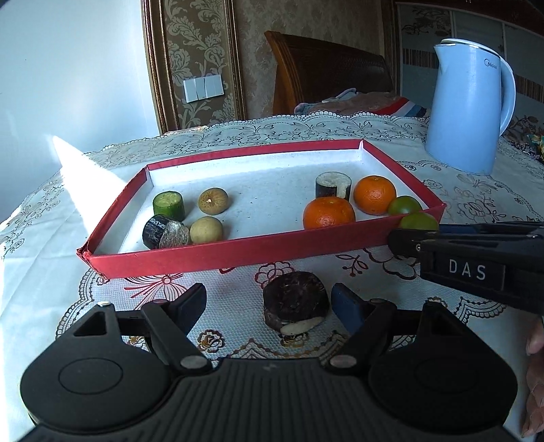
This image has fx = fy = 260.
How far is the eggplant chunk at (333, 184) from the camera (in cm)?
23.8
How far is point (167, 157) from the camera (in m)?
0.437
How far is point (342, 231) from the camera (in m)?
0.181
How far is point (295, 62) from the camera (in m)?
1.068
